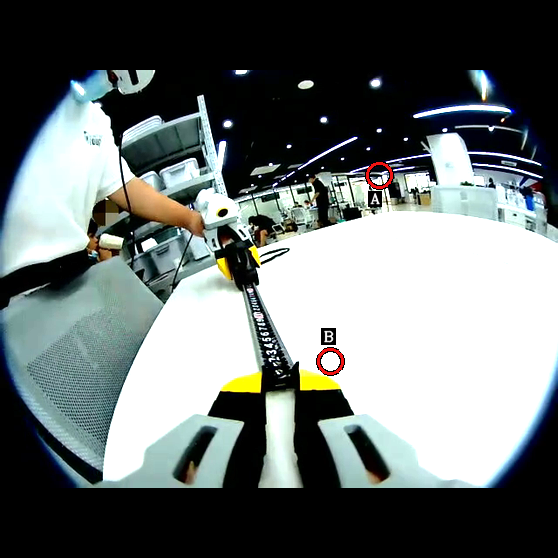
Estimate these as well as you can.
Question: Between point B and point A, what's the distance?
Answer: Approximately 696.6cm.

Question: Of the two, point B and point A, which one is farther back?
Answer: Point A.

